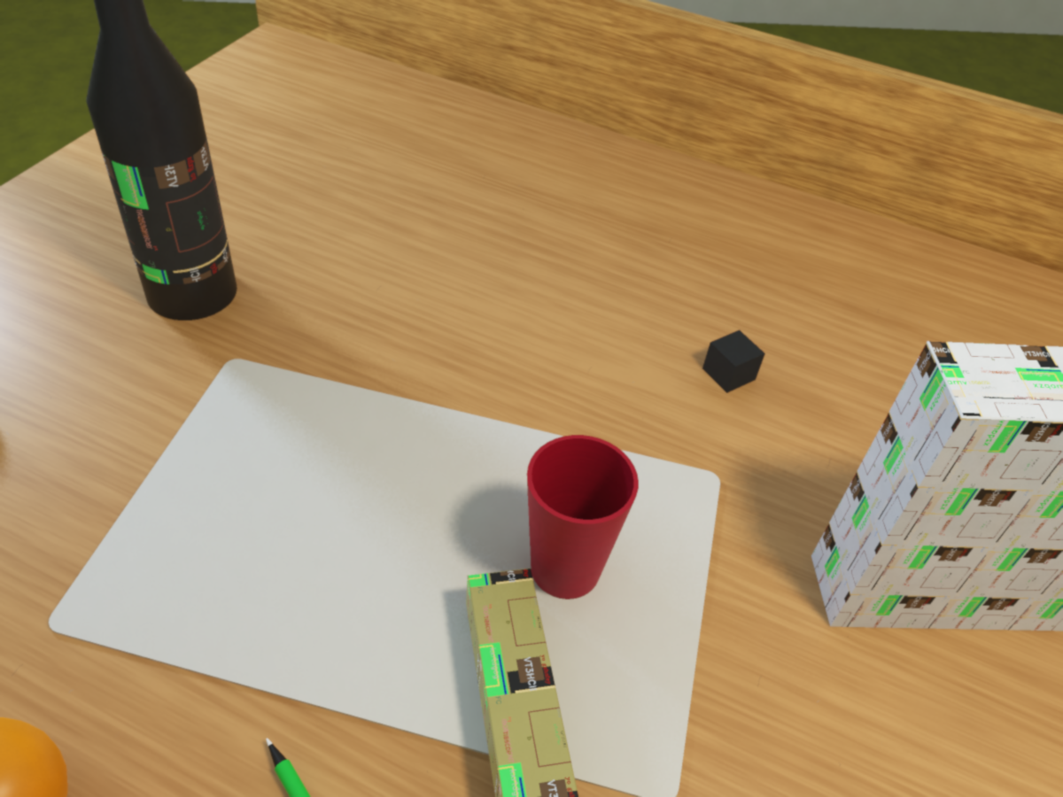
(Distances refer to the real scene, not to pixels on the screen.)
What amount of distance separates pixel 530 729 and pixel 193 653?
0.718ft

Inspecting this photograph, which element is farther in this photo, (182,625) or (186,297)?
(186,297)

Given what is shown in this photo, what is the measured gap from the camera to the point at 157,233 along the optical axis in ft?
2.33

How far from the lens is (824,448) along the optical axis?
73.4 centimetres

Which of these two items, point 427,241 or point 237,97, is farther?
point 237,97

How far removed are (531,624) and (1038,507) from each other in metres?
0.30

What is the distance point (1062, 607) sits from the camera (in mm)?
612

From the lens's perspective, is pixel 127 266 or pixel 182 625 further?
pixel 127 266

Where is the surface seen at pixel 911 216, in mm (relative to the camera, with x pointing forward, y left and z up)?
(949, -393, 188)

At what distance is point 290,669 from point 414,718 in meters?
0.08

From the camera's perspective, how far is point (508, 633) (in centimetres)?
55.9

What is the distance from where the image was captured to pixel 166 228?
70.8 centimetres

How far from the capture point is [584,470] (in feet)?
1.97

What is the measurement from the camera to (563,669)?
585 mm

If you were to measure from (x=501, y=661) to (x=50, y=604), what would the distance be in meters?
0.30

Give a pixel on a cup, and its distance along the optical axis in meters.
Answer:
(577, 492), 0.615 meters

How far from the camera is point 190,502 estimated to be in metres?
0.65

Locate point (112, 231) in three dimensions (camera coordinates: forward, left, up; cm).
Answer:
(85.0, 38.7, 15.4)
